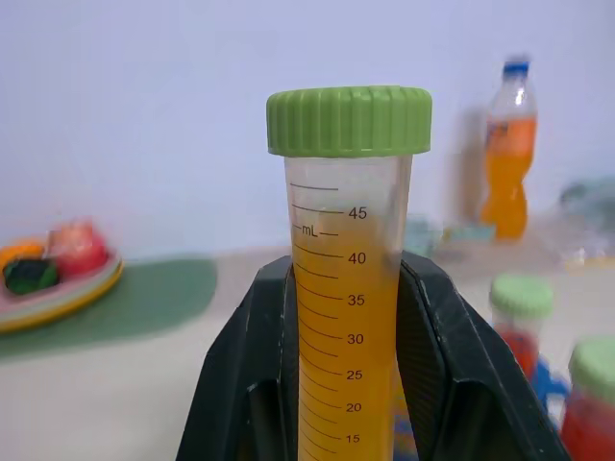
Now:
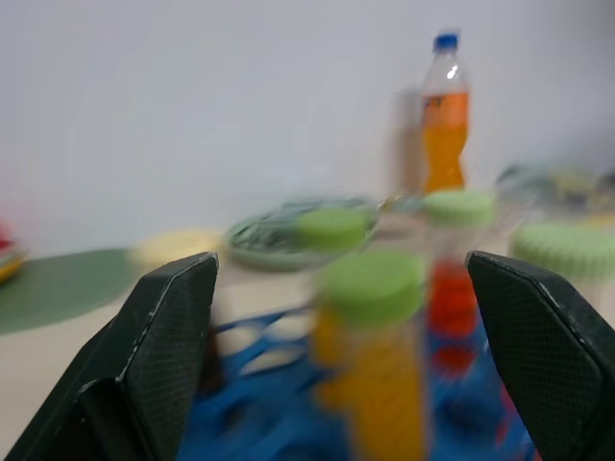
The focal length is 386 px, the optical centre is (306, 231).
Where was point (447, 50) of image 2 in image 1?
[516, 78]
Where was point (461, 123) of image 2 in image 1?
[526, 151]
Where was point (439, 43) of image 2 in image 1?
[508, 71]
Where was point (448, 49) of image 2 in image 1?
[517, 77]
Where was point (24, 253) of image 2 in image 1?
[120, 261]
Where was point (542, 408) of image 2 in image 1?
on the gripper
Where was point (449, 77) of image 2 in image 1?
[516, 103]
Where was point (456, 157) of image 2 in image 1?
[519, 183]
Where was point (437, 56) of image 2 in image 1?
[505, 83]
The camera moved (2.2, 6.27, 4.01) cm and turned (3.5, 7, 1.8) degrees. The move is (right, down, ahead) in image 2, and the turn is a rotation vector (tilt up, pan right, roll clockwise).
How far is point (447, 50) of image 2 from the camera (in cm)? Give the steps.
Match in image 1: (516, 78)
Lens distortion: small
With the camera's turn undone = (516, 78) rotated by (-3.5, -7, -1.8) degrees = (451, 107)
Disparity in y = 107 - 50 = 57 px
Pixels from centre = 107 - 231 = -124 px
Depth = (focal length * move down - pixels from centre * move ahead) / disparity = (386 * 6.27 - (-124) * 4.01) / 57 = (2420.22 - (-497.24)) / 57 = 2917.46 / 57 = 51.2 cm
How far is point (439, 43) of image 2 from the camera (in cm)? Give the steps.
Match in image 1: (508, 71)
Lens distortion: small
With the camera's turn undone = (508, 71) rotated by (-3.5, -7, -1.8) degrees = (443, 100)
Disparity in y = 100 - 43 = 57 px
Pixels from centre = 100 - 231 = -131 px
Depth = (focal length * move down - pixels from centre * move ahead) / disparity = (386 * 6.27 - (-131) * 4.01) / 57 = (2420.22 - (-525.31)) / 57 = 2945.53 / 57 = 51.7 cm
